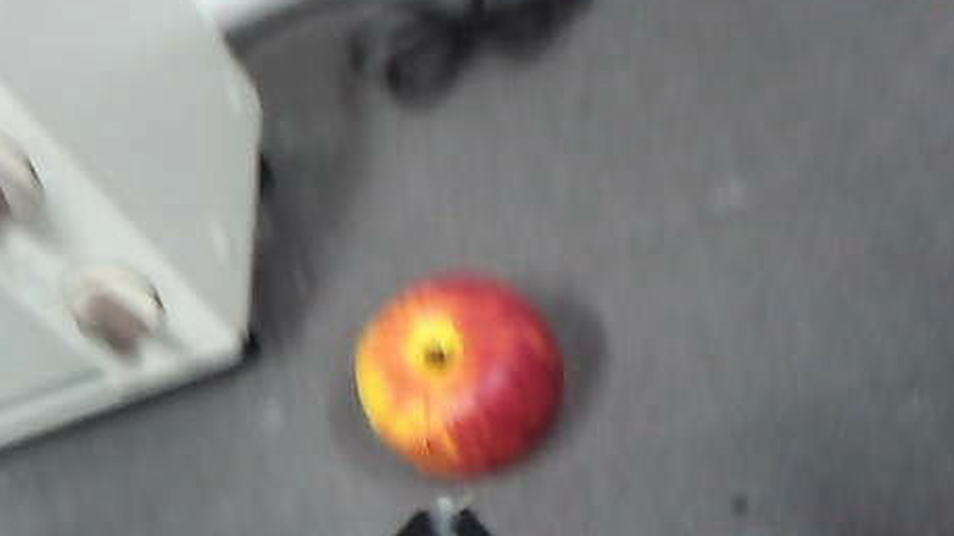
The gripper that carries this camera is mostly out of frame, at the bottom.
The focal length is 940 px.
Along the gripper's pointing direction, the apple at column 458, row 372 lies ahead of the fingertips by 19 centimetres.
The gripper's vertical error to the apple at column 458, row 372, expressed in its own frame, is 5 centimetres down.
